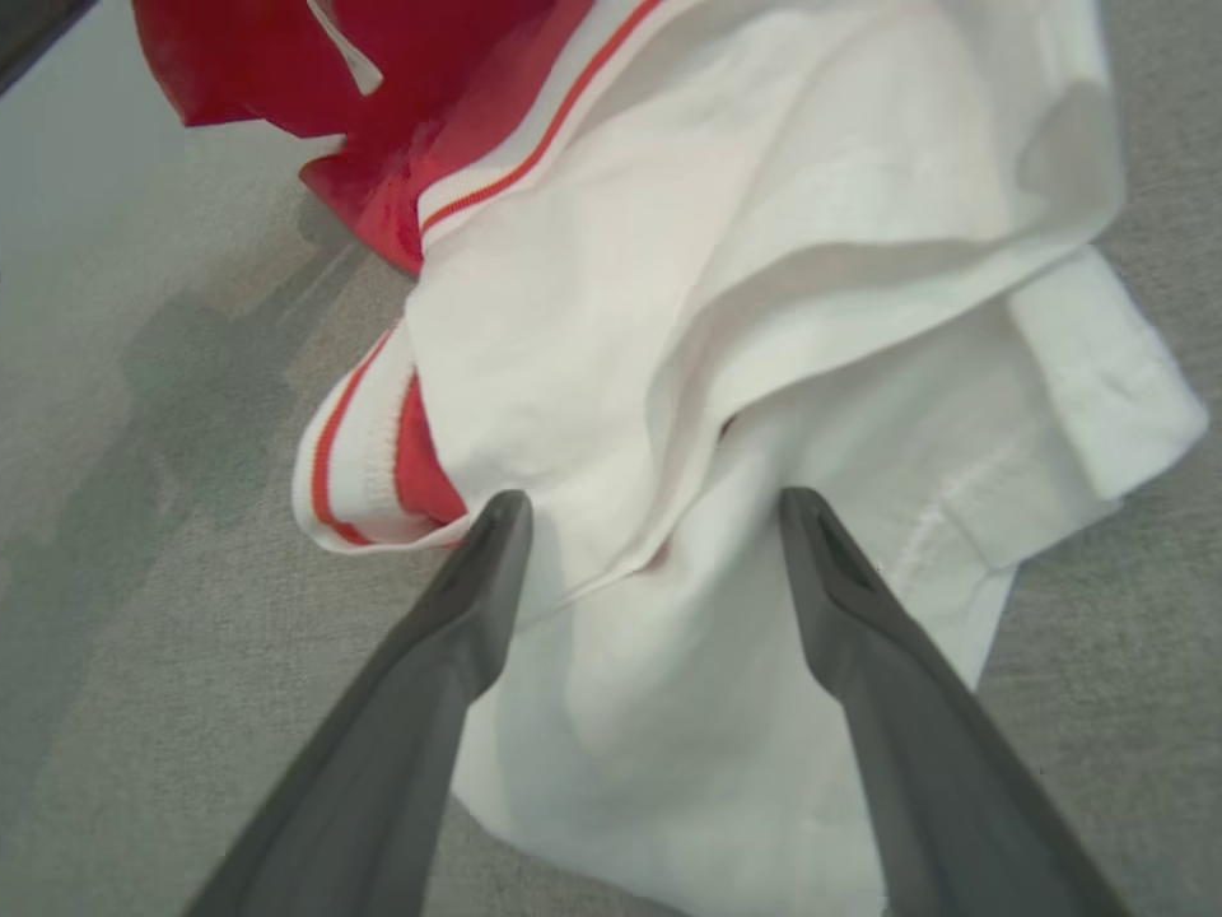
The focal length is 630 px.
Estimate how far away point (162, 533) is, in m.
0.201
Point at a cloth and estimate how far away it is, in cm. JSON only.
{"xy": [770, 288], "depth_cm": 9.1}
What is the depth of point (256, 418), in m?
0.204
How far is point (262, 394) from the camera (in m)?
0.208
